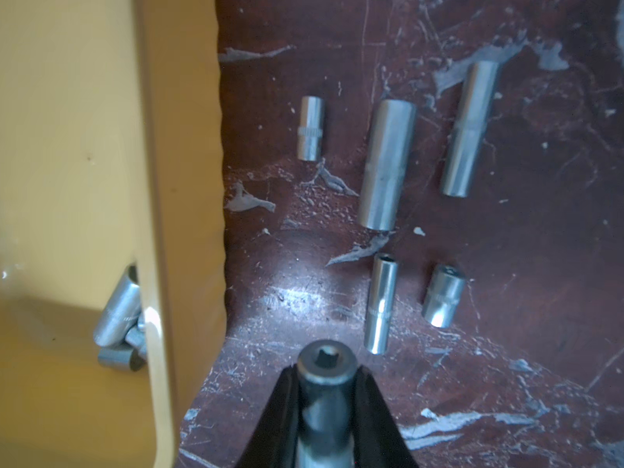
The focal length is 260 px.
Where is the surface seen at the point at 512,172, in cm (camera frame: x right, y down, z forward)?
(8.8, -2.5, 11.1)

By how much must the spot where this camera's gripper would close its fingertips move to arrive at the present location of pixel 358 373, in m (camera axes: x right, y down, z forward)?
(0.011, -0.006, -0.008)

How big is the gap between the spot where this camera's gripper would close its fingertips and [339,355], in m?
0.01

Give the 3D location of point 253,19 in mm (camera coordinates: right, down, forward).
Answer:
(-25, -86, 112)

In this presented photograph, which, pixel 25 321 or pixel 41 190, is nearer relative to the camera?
pixel 41 190

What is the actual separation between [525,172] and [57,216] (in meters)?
0.24

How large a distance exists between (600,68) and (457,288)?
9.7 cm

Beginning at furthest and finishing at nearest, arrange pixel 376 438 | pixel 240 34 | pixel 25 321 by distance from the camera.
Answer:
pixel 25 321, pixel 240 34, pixel 376 438

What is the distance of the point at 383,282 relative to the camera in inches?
4.82

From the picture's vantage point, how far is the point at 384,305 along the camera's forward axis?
0.13 meters

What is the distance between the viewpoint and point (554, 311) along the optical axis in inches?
4.83

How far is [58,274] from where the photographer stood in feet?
0.53

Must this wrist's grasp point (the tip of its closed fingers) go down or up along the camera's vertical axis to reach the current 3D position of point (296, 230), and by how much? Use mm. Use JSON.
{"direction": "up", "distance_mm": 51}

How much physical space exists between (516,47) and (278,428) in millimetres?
148

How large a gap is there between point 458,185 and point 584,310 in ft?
0.29

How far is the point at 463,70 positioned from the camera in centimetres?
10.4

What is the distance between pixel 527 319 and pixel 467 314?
2.8 cm

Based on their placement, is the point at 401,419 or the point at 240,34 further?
the point at 401,419

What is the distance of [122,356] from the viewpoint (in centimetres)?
15.3

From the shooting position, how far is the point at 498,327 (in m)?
0.13

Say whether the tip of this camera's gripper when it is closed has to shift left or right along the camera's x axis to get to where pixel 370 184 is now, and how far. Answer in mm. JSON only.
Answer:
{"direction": "right", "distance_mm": 20}

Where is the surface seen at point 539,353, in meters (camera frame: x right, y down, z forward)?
(0.117, 0.057, 0.129)

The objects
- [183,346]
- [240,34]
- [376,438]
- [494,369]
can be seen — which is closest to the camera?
[376,438]

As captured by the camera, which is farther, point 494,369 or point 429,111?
point 494,369

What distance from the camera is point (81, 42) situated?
4.86 inches

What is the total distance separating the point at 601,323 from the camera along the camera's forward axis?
120 millimetres

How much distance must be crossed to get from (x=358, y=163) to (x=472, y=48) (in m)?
0.06
